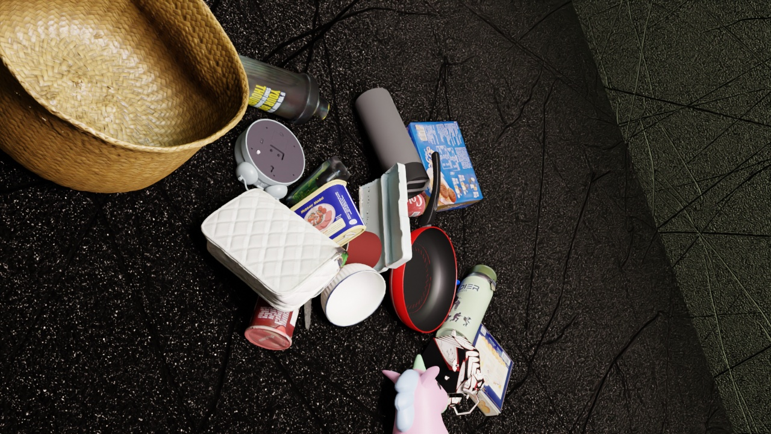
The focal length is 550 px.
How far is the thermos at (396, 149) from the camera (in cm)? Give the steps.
Opposite edges: (366, 90), (416, 195)
True span across the view ≈ 24.3 cm
Span in the image = √((416 − 366)² + (195 − 90)²) = 116 px
Distance = focal length × true span ÷ span in the image = 550 × 24.3 ÷ 116 = 115.2 cm
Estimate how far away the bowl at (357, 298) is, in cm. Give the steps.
Opposite edges: (374, 269), (330, 322)
True span across the view ≈ 12.0 cm
Span in the image = √((374 − 330)² + (322 − 269)²) = 69 px
Distance = focal length × true span ÷ span in the image = 550 × 12.0 ÷ 69 = 95.7 cm
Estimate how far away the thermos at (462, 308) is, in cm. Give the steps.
Opposite edges: (486, 265), (457, 335)
True span across the view ≈ 16.6 cm
Span in the image = √((486 − 457)² + (335 − 265)²) = 76 px
Distance = focal length × true span ÷ span in the image = 550 × 16.6 ÷ 76 = 120.1 cm
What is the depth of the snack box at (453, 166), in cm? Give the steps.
Opposite edges: (430, 121), (462, 208)
True span across the view ≈ 21.7 cm
Span in the image = √((462 − 430)² + (208 − 121)²) = 93 px
Distance = focal length × true span ÷ span in the image = 550 × 21.7 ÷ 93 = 128.3 cm
